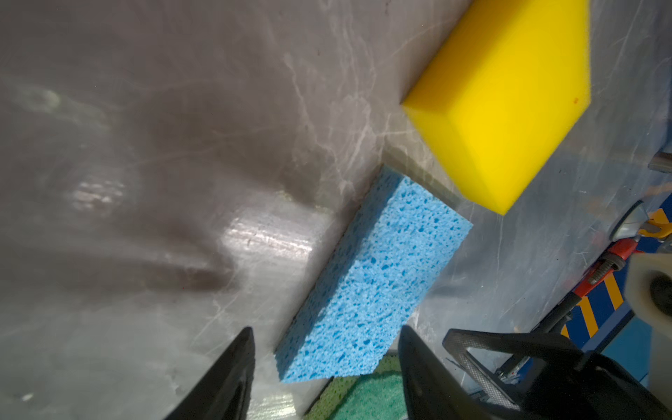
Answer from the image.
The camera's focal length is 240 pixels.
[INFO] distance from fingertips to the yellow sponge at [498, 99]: 11 centimetres
